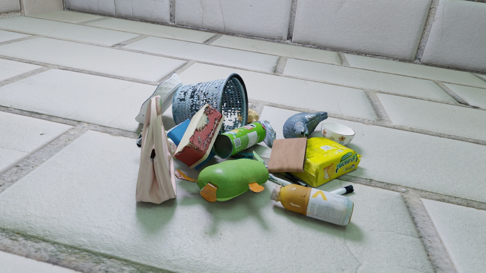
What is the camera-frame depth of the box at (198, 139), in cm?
92.8
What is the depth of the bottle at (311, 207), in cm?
82.3
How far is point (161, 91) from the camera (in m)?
1.14
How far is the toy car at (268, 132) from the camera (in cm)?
116.4
